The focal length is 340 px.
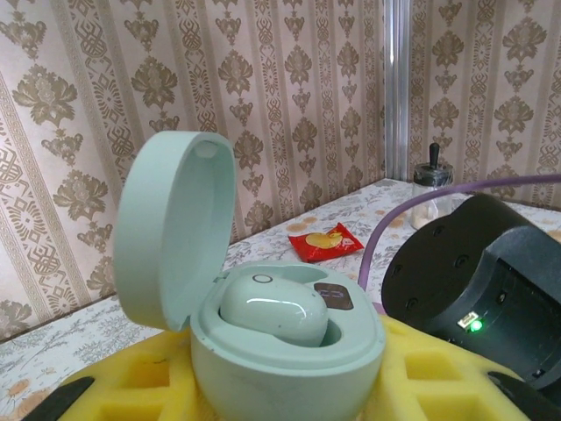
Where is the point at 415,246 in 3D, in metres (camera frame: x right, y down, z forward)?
(0.065, 0.018, 0.167)

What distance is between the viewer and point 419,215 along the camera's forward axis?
59.9cm

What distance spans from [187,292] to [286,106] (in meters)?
0.63

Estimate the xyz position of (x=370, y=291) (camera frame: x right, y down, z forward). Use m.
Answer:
(0.117, 0.109, 0.461)

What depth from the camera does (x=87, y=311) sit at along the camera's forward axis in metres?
0.49

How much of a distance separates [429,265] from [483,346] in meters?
0.04

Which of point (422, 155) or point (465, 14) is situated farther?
point (422, 155)

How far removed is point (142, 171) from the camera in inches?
2.13

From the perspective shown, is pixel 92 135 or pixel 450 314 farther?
pixel 92 135

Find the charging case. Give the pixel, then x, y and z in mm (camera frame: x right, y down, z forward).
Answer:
(263, 346), at (-3, 22, 55)

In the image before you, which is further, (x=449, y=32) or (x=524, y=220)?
(x=449, y=32)

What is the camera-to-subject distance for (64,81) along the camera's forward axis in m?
0.44

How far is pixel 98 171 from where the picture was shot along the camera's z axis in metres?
0.49

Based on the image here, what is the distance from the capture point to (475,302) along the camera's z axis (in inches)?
4.86

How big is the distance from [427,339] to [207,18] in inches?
23.02

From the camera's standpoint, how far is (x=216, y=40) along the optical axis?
0.55m

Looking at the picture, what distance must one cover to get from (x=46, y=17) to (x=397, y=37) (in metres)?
0.68

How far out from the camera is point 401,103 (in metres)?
0.83
